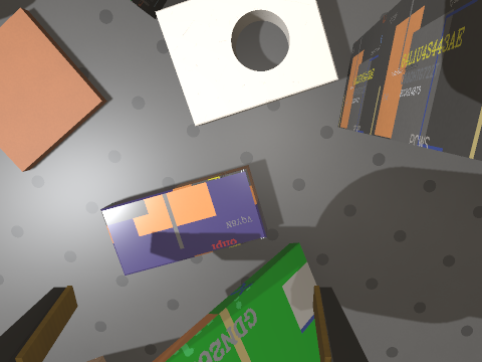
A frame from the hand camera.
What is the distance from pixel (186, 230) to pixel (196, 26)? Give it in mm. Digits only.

85

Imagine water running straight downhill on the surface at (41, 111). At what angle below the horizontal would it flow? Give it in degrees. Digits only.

0

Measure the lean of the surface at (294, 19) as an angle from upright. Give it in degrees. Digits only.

90

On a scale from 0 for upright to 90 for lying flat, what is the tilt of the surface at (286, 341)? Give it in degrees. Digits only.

39

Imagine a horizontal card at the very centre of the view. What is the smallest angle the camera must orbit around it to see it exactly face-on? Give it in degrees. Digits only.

11

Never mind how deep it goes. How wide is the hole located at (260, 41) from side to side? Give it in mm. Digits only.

23

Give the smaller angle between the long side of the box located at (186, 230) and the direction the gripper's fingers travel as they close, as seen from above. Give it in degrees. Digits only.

16

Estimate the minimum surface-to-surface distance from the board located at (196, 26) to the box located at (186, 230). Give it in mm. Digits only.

23

